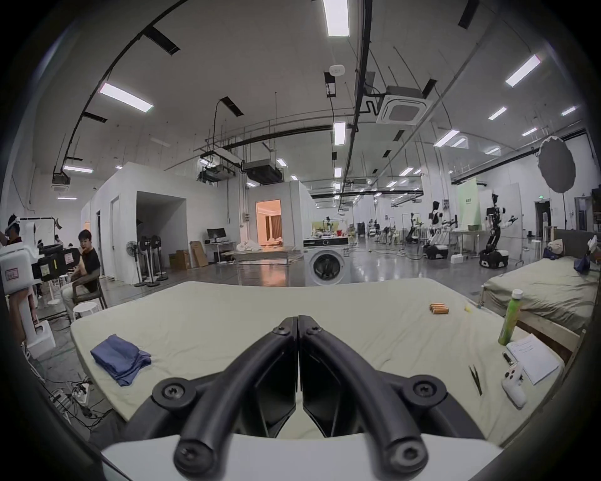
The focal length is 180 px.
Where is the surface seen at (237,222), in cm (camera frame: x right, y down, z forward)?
(-260.4, -75.1, 701.6)

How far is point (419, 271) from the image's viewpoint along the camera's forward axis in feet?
10.332

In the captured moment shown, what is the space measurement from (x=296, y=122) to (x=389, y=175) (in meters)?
5.362

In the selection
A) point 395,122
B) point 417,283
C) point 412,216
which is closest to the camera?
point 417,283

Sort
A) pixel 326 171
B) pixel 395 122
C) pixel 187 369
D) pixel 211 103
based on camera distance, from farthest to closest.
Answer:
pixel 326 171
pixel 211 103
pixel 395 122
pixel 187 369

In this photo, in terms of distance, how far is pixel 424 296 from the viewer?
786 mm

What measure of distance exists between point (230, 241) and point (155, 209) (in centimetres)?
342.4

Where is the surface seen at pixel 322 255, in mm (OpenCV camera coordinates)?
(293, 193, 2327)

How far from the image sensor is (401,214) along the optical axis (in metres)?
7.823

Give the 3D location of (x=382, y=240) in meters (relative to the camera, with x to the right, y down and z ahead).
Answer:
(3.904, -0.018, 7.910)

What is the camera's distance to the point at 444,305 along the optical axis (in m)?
0.619

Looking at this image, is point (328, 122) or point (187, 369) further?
point (328, 122)

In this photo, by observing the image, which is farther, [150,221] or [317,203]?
[317,203]

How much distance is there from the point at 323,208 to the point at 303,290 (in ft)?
26.173

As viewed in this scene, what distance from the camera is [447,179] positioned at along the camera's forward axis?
5309 millimetres

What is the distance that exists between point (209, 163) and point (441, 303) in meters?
7.976

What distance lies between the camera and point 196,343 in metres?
0.527

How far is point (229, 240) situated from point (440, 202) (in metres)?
8.672

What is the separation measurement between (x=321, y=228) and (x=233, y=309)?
7.477 metres

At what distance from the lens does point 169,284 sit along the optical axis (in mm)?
3312

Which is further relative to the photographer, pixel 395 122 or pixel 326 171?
pixel 326 171

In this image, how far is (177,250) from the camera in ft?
16.584

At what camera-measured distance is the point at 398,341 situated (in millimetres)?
482
